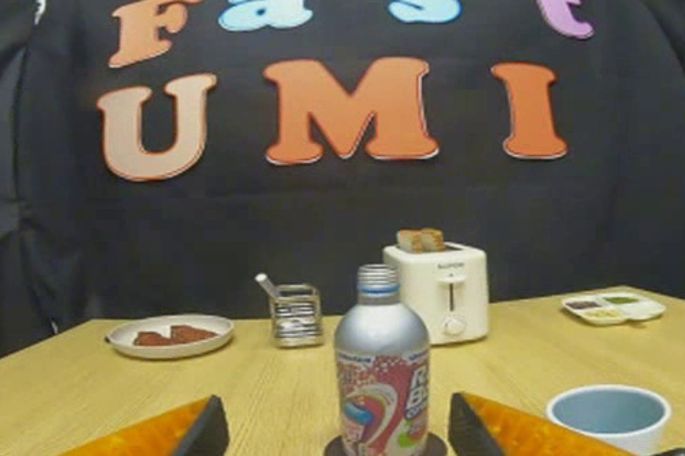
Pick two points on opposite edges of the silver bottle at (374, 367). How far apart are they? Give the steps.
Real size ≈ 6.4 cm
Edges: (335, 370), (429, 364)
Size in the image = sqrt((429 - 335)^2 + (370 - 364)^2) = 94 px
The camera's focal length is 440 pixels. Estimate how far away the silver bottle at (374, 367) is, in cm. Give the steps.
Depth = focal length * real size / size in the image = 440 * 6.4 / 94 = 30.0 cm
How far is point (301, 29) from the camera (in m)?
0.874
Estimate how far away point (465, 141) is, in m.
0.850
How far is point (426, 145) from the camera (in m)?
0.863
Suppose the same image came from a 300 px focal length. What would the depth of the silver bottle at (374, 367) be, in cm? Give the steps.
Depth = focal length * real size / size in the image = 300 * 6.4 / 94 = 20.4 cm
